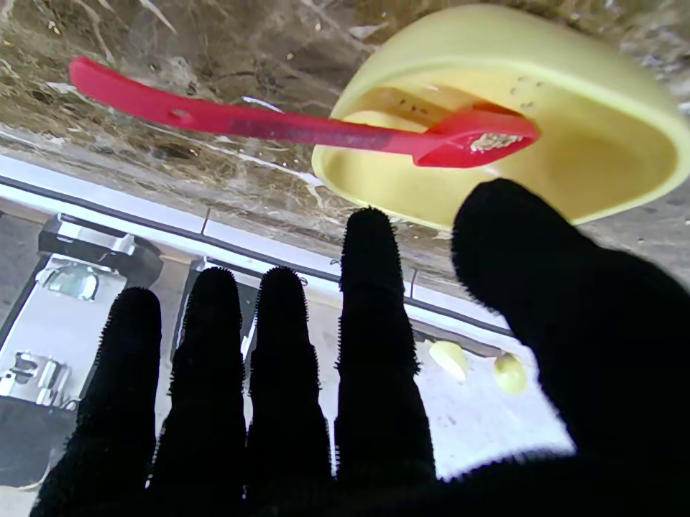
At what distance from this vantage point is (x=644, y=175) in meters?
0.124

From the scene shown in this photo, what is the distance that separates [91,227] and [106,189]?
0.131 feet

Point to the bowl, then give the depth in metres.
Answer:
(598,130), 0.132 metres

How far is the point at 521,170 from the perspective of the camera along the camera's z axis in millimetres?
160

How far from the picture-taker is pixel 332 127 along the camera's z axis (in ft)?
0.360

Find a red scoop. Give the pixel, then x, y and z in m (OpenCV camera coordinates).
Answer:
(274,126), at (-0.019, -0.035, 0.101)

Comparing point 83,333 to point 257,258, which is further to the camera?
point 257,258

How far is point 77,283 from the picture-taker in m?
0.335

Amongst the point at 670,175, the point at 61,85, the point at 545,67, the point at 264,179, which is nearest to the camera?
the point at 545,67

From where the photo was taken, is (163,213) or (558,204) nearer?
(558,204)

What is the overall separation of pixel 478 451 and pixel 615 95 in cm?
41.5

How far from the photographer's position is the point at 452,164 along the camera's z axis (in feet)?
0.514

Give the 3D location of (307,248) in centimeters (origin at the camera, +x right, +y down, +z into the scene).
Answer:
(-4.0, -1.1, 41.5)

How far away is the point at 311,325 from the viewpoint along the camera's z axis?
16.31 inches

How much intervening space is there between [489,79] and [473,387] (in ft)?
1.259

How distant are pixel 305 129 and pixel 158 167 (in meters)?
0.217

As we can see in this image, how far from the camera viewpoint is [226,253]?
15.55 inches

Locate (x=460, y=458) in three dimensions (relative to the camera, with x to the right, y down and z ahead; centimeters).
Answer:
(11.4, 20.1, 41.5)

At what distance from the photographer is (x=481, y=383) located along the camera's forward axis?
0.454 meters
